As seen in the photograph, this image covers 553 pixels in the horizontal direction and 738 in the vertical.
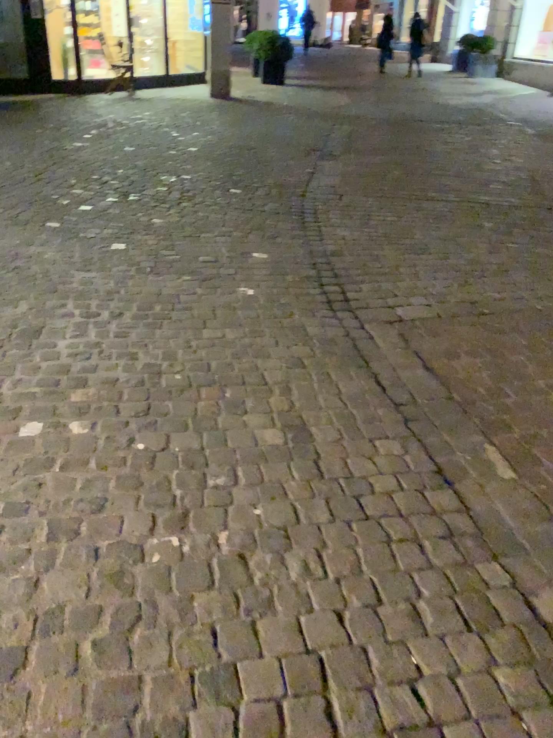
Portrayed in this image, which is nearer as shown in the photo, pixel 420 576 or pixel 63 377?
pixel 420 576

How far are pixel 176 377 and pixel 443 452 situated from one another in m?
1.05

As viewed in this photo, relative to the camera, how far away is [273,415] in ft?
7.42

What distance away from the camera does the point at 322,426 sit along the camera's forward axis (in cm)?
223

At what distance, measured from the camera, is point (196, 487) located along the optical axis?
6.17ft

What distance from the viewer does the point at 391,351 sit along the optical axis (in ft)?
9.08

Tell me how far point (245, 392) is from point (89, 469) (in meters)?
0.70

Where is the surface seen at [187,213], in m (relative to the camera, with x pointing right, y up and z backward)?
(-0.63, 1.05, -4.38)

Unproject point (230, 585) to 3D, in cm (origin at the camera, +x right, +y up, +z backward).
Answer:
(-12, -57, -157)

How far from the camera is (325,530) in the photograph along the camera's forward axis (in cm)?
177

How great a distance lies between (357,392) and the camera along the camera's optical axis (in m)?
2.46

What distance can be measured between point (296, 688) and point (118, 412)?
116 cm

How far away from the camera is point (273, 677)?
136cm

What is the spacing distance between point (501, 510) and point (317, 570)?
665mm

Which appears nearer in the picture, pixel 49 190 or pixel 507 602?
pixel 507 602

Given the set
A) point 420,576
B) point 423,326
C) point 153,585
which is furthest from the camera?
point 423,326

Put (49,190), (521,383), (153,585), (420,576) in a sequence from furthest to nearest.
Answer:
(49,190), (521,383), (420,576), (153,585)

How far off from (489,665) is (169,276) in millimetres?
2479

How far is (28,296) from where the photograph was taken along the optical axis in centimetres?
294

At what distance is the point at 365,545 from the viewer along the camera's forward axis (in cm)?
174

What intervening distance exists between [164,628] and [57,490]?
0.58 m

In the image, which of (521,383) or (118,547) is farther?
(521,383)

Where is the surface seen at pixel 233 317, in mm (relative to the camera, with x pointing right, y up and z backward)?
(-204, 212, -2965)
